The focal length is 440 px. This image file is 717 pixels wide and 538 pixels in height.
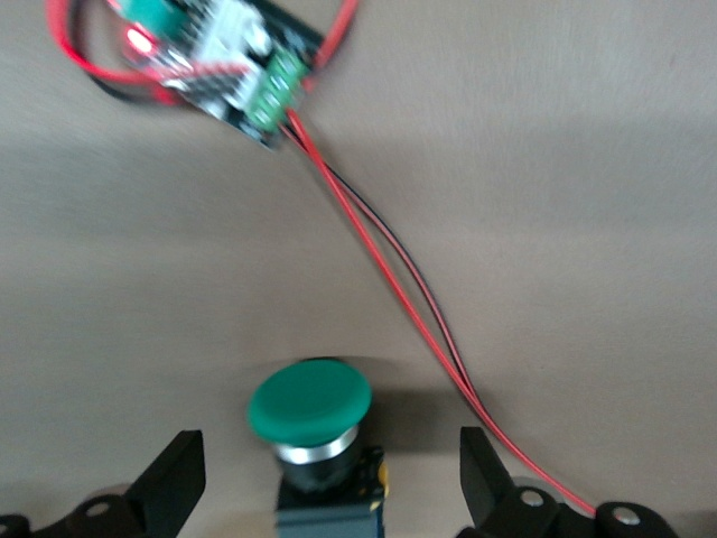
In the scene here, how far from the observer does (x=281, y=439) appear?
130mm

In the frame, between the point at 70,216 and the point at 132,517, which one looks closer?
the point at 132,517

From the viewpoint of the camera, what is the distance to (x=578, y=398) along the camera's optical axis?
0.515 feet

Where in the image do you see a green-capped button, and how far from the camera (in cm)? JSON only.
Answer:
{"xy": [312, 402], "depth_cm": 13.6}

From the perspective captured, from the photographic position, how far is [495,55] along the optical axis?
12.5cm

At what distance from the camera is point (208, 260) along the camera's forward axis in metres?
0.144

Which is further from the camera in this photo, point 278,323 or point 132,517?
point 278,323

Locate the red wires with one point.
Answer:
(390,276)

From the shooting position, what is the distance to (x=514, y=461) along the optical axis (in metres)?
0.165

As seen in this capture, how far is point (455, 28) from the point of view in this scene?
12.3 centimetres

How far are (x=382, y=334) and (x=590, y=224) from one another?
77 millimetres

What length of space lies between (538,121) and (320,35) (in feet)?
0.226

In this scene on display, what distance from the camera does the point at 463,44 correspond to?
0.408 feet

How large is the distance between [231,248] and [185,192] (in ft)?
0.074

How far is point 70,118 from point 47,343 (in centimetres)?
7.9

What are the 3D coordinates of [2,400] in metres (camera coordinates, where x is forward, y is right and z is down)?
(0.161, -0.134, 0.047)

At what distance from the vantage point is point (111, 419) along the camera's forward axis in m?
0.162

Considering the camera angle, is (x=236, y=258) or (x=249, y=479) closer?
(x=236, y=258)

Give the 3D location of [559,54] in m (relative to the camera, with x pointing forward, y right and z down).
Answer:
(0.125, 0.057, -0.064)
